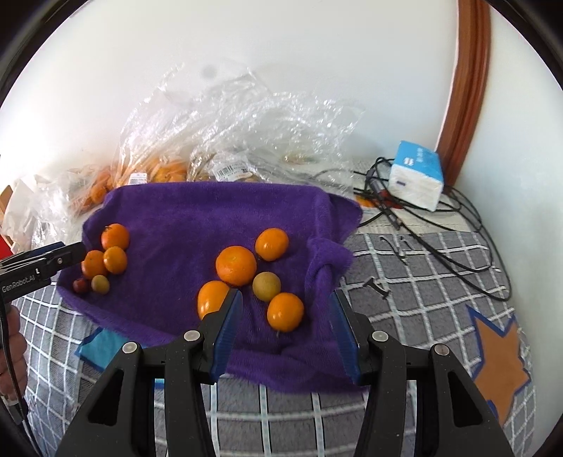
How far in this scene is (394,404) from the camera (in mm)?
41

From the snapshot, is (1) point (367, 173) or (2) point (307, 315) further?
(1) point (367, 173)

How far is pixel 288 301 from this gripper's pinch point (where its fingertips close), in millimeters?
46

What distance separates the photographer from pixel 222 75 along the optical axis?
0.920 feet

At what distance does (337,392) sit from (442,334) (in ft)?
0.405

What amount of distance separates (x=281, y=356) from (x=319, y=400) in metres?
0.057

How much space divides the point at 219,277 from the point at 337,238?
136mm

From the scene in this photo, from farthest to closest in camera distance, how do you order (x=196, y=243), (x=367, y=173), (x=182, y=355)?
(x=367, y=173), (x=196, y=243), (x=182, y=355)

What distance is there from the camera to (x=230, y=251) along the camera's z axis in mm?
203

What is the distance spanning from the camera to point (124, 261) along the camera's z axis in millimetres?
207

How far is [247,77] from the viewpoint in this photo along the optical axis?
285 mm

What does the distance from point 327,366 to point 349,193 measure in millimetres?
231

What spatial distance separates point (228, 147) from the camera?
1.012 feet

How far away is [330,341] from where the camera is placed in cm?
14.3

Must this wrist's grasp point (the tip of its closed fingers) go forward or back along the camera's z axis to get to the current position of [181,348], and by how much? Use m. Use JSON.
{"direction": "back", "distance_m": 0.065}

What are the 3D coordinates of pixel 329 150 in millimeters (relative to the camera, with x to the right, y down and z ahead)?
(70, -143, 323)

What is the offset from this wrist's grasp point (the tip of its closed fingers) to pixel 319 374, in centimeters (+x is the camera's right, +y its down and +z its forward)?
(2.3, 6.1, 0.3)

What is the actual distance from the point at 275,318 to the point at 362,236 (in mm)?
147

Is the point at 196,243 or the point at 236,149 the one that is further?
the point at 236,149

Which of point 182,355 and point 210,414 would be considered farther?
point 210,414

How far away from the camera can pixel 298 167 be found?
1.073 ft

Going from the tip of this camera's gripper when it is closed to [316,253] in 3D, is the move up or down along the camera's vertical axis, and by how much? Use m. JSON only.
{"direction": "up", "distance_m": 0.023}

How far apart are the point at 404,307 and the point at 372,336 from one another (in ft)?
0.488

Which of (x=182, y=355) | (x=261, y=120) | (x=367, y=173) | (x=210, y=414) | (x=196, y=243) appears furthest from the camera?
(x=367, y=173)

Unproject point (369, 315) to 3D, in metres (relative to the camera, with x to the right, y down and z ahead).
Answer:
(0.078, 0.072, 0.185)

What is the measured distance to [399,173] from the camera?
0.287m

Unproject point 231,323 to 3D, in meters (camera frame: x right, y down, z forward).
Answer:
(-0.024, 0.037, 0.088)
